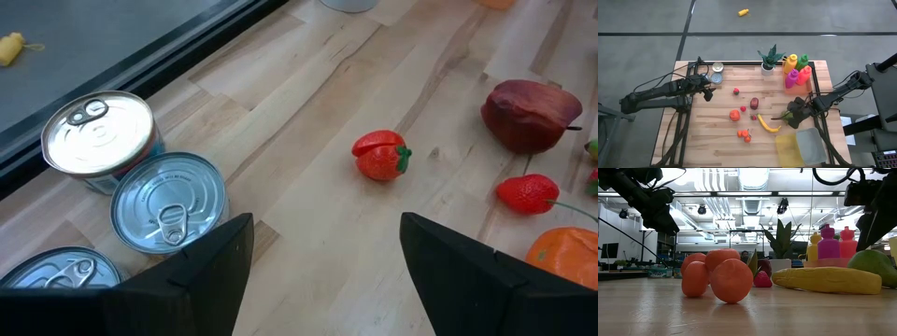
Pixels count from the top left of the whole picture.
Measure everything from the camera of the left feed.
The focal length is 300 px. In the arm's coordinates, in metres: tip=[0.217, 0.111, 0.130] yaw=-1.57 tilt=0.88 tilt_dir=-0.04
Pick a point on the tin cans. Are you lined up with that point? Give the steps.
Tin cans: pixel (168, 201)
Spot straight below the gripper: (306, 290)
Offset right in the picture ≈ -0.108 m
Offset up in the picture ≈ 0.058 m
Picture right, in the arm's axes = (cos(yaw), sin(yaw)) = (cos(-1.57), sin(-1.57)) = (0.001, -1.000)
Picture up, in the arm's axes = (-sin(yaw), cos(yaw)) = (1.000, 0.001)
Move = offset right * picture right + offset up * picture up = -0.108 * (0.001, -1.000) + 0.058 * (1.000, 0.001) = (0.058, 0.108) m
Goal = tip + move = (0.217, 0.111) + (0.058, 0.108) = (0.275, 0.219) m
Distance to move = sqrt(0.058^2 + 0.108^2) = 0.123 m
Lined up (within 0.02 m)? 0.123 >= 0.02, so no
